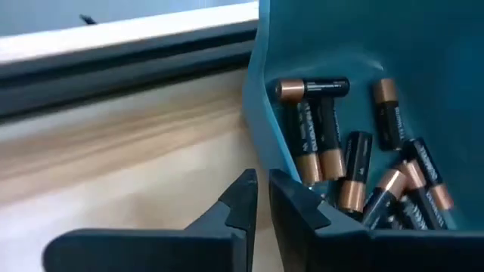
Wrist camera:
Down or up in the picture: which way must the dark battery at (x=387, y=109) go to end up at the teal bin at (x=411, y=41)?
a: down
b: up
b
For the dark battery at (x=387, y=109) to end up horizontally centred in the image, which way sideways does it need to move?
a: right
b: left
b
